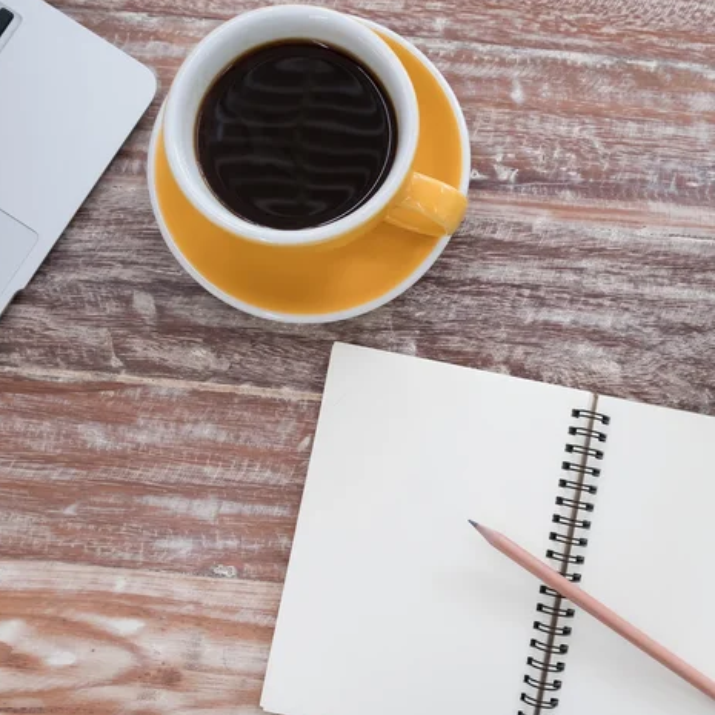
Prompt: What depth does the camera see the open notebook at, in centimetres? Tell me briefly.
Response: 69.8 centimetres or so.

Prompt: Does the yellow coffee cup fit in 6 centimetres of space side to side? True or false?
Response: false

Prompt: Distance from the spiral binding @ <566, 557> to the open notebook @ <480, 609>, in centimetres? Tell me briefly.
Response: Straight line: 5.0 centimetres.

